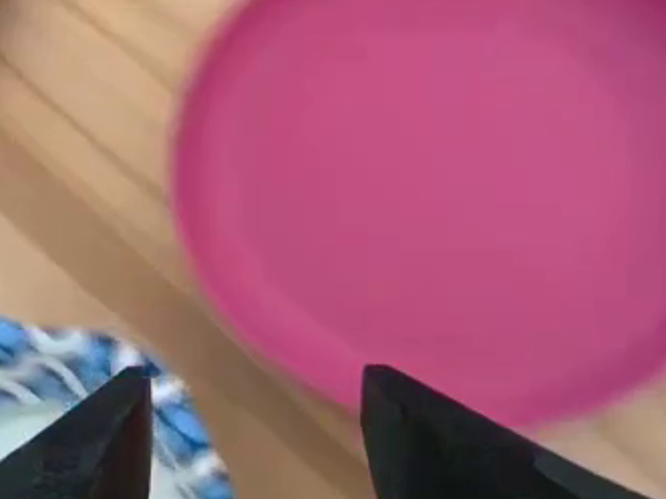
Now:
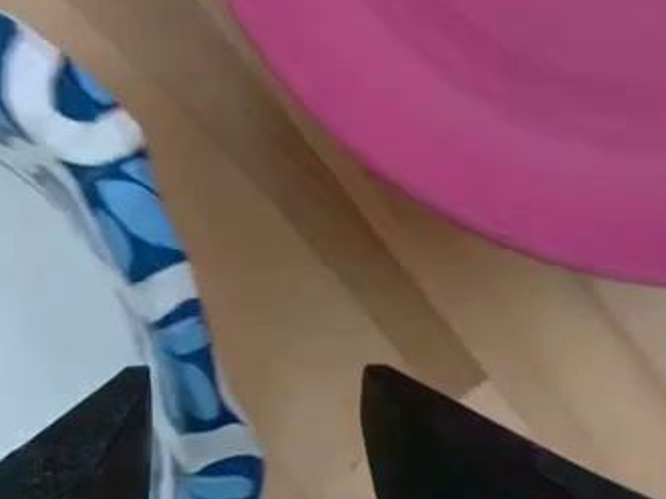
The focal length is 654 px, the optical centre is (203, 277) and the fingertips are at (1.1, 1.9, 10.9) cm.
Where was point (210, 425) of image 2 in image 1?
out of view
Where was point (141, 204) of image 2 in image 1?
[193, 417]
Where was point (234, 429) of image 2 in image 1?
out of view
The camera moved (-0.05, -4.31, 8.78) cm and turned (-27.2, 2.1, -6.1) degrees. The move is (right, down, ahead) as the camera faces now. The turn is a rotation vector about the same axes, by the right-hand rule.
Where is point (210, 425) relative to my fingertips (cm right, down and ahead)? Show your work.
Same point in image 1: out of view, so can't triangulate
Depth ≈ 11.1 cm
Right of the camera = (x - centre x) * depth / focal length = (210 - 203) * 11.1 / 654 = 0.1 cm
Down from the camera = (y - centre y) * depth / focal length = (425 - 277) * 11.1 / 654 = 2.5 cm
From the fingertips = (right, down, depth) - fingertips = (0.1, 2.5, 11.1) - (1.1, 1.9, 10.9) = (-1.0, 0.6, 0.2) cm
Between the fingers? yes
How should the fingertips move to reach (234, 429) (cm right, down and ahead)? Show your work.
Same point in image 1: out of view, so can't triangulate
Depth ≈ 11.1 cm
Right of the camera = (x - centre x) * depth / focal length = (234 - 203) * 11.1 / 654 = 0.5 cm
Down from the camera = (y - centre y) * depth / focal length = (429 - 277) * 11.1 / 654 = 2.6 cm
From the fingertips = (right, down, depth) - fingertips = (0.5, 2.6, 11.1) - (1.1, 1.9, 10.9) = (-0.6, 0.7, 0.2) cm
Between the fingers? yes
